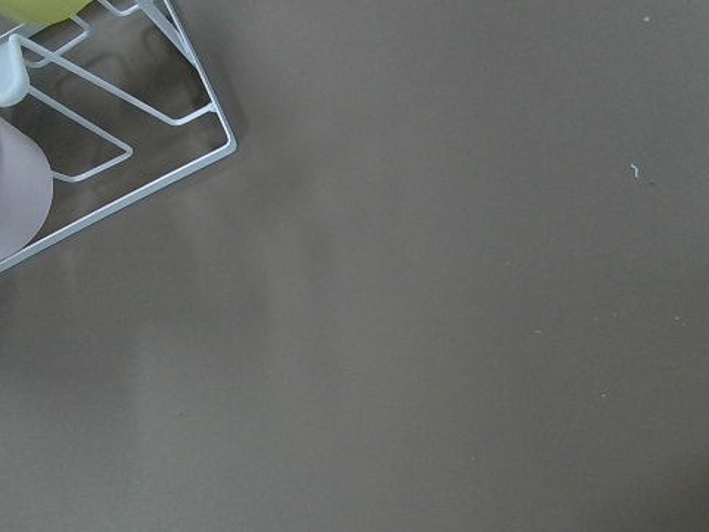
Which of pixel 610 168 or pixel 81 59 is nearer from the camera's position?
pixel 610 168

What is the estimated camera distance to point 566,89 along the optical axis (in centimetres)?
39.7

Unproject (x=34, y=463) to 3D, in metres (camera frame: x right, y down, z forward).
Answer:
(-0.196, 0.121, 0.410)

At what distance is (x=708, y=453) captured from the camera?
0.380 m

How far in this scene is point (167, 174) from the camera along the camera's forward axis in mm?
401

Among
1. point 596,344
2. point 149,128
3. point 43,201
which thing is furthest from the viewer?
point 149,128

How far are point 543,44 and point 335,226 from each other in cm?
15.7

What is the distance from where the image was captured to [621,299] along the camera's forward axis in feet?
1.274

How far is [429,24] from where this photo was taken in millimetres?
405

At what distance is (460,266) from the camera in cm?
39.6

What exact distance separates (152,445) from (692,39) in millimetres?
388

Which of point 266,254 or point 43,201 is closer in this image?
point 43,201

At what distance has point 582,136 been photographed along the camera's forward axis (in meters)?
0.395

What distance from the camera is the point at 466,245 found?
0.397m

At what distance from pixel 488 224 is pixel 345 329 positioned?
102mm

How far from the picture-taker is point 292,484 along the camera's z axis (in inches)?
15.63

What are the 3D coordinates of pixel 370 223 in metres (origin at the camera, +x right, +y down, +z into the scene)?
(0.009, -0.025, 0.402)

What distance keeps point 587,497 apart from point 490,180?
18.4 centimetres

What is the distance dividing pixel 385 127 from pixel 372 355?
0.439 ft

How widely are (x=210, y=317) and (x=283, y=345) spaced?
48 millimetres

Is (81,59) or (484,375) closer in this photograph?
(484,375)

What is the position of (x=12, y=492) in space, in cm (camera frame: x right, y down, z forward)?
(-21.0, 14.0, 41.0)

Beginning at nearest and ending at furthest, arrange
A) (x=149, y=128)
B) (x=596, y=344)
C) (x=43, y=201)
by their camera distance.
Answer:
(x=43, y=201)
(x=596, y=344)
(x=149, y=128)
